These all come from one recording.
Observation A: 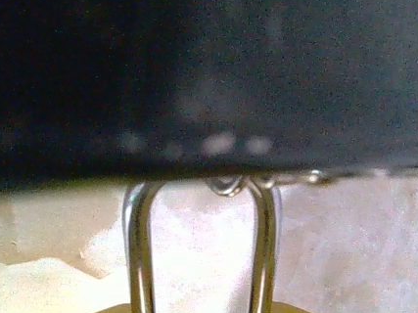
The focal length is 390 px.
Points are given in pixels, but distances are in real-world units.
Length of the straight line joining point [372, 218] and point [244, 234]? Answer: 100 mm.
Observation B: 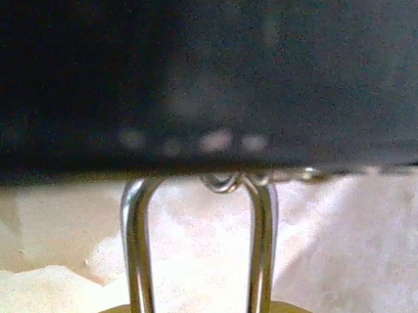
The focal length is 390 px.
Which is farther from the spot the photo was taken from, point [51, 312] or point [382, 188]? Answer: Point [382, 188].
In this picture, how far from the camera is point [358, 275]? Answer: 217 mm.
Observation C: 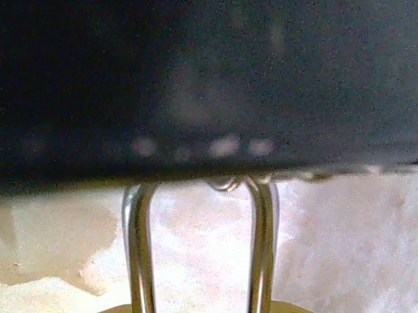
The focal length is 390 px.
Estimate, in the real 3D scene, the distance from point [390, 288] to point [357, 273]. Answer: 59 mm.
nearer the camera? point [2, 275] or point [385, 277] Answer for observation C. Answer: Point [2, 275].
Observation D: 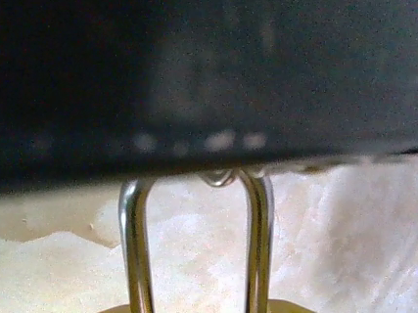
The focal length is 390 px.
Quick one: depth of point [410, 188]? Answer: 255 mm.
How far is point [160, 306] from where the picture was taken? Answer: 128 mm.
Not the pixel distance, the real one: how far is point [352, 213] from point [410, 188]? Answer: 73 mm.
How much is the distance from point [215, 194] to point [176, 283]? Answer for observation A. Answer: 33 mm.
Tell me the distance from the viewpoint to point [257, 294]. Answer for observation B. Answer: 80 mm.
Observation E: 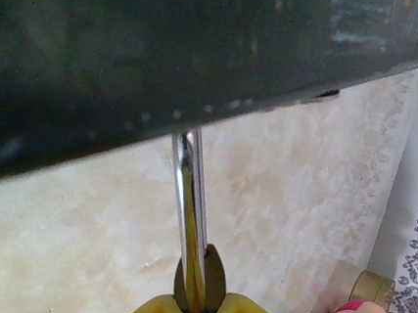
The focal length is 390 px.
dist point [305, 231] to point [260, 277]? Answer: 70 mm.
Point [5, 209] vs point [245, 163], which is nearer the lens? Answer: Point [5, 209].
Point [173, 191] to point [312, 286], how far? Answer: 256 mm.
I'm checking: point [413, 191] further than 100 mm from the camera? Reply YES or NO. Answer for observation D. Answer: YES.
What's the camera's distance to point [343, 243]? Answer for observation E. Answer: 416 mm.
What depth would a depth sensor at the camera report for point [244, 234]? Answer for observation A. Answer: 146 mm.
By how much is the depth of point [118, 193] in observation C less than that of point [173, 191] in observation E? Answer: 54 mm.
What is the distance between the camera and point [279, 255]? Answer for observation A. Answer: 163 mm.
